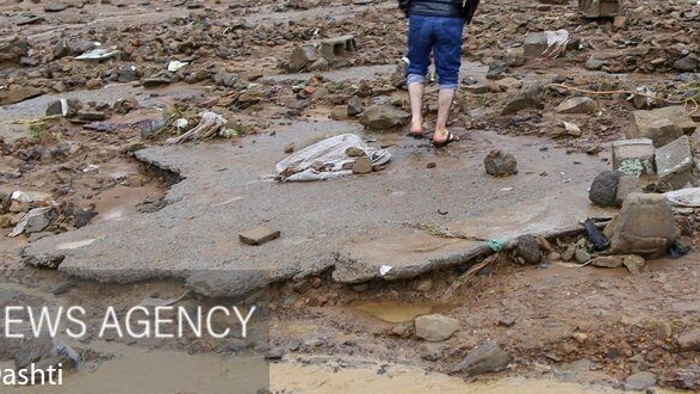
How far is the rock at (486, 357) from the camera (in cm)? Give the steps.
Edge pixels: (455, 370), (512, 359)
Physical span ≈ 23.6 cm
Apparent span = sqrt((512 - 455)^2 + (370 - 359)^2) = 58 px
Focal length ≈ 1090 px
Depth = focal length * physical span / apparent span = 1090 * 23.6 / 58 = 443.5 cm
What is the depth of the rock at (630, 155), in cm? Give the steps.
Edge pixels: (610, 157), (653, 157)
Physical span ≈ 24.3 cm
Apparent span = 653 - 610 = 43 px
Depth = focal length * physical span / apparent span = 1090 * 24.3 / 43 = 616.0 cm
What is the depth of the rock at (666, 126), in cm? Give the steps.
Edge pixels: (628, 131), (694, 122)
Physical span ≈ 41.6 cm
Apparent span = sqrt((694 - 628)^2 + (131 - 122)^2) = 67 px
Depth = focal length * physical span / apparent span = 1090 * 41.6 / 67 = 676.8 cm
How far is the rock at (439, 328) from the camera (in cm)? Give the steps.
Edge pixels: (413, 327), (460, 327)
Physical span ≈ 20.8 cm
Apparent span = 460 - 413 = 47 px
Depth = focal length * physical span / apparent span = 1090 * 20.8 / 47 = 482.4 cm
